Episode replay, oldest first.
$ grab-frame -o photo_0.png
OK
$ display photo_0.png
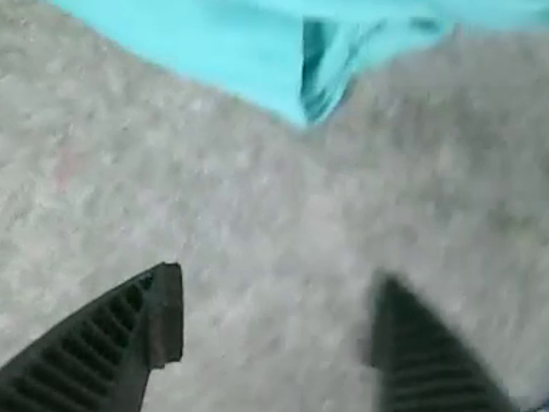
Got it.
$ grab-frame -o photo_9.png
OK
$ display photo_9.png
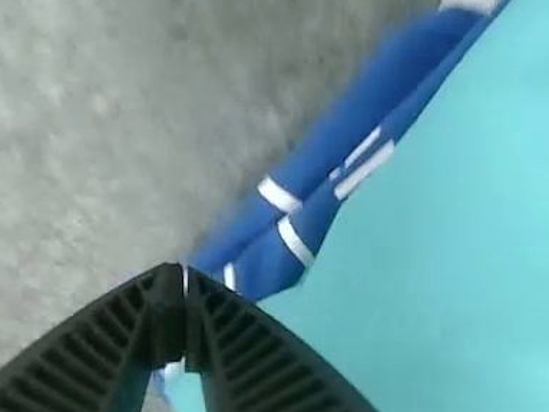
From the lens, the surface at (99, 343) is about 106 millimetres away.
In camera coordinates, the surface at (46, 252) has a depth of 195 millimetres.
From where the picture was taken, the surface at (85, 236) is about 194 millimetres away.
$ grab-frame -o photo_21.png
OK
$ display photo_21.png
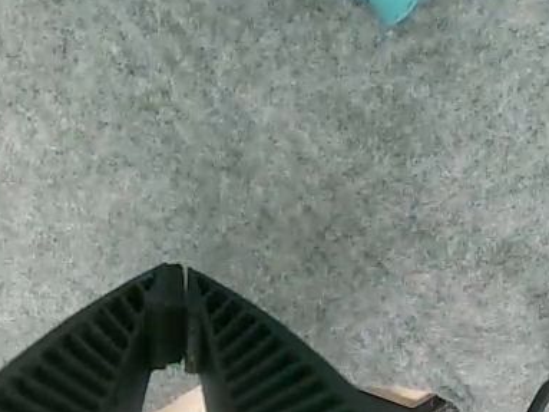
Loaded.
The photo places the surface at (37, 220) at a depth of 225 millimetres.
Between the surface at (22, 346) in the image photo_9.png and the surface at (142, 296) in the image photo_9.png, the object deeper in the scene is the surface at (22, 346) in the image photo_9.png.
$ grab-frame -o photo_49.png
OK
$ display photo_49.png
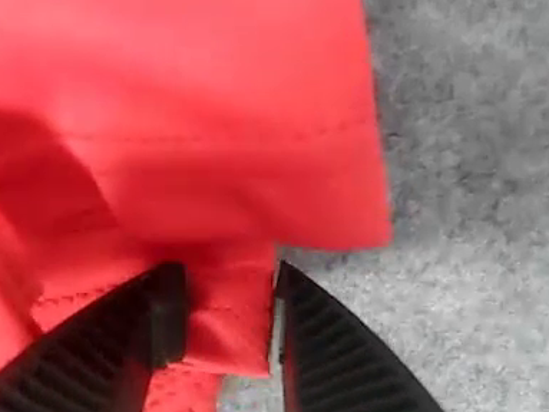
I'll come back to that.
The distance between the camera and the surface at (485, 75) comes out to 111 millimetres.
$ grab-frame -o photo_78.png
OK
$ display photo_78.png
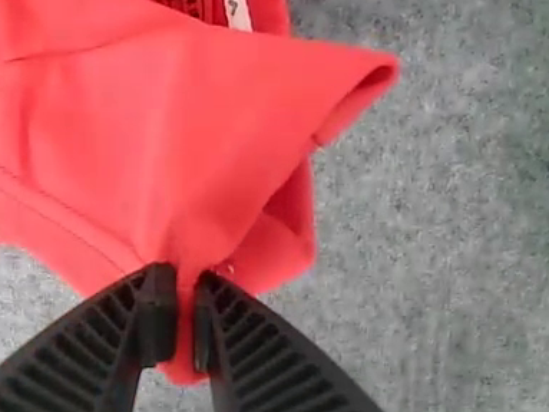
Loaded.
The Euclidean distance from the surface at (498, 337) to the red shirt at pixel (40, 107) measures 192 millimetres.
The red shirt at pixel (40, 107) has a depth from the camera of 178 millimetres.
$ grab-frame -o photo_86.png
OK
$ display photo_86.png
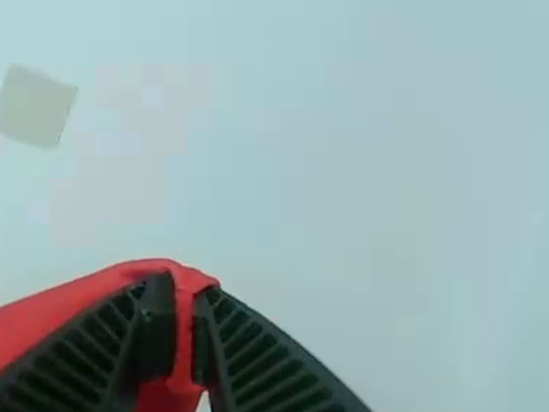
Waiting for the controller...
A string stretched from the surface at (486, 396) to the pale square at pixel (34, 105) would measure 508 millimetres.
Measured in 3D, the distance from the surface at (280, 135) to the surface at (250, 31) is 92 millimetres.
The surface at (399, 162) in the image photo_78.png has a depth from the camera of 241 millimetres.
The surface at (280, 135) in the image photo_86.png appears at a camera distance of 555 millimetres.
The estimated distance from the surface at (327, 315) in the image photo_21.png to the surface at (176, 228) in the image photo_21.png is 64 millimetres.
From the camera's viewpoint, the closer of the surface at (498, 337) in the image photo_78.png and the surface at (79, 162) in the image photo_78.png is the surface at (79, 162) in the image photo_78.png.
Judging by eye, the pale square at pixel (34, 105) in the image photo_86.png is 500 millimetres from the camera.
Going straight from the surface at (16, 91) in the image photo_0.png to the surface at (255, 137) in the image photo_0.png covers 80 millimetres.
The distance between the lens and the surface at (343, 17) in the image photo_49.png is 103 millimetres.
